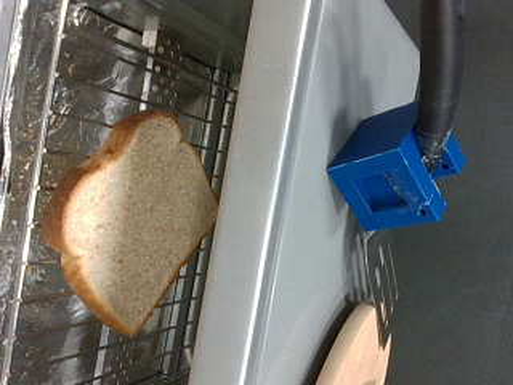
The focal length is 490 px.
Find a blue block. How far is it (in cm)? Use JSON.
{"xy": [379, 172], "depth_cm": 21.9}
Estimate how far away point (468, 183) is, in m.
0.478
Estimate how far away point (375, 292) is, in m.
0.287
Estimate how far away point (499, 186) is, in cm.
46.4
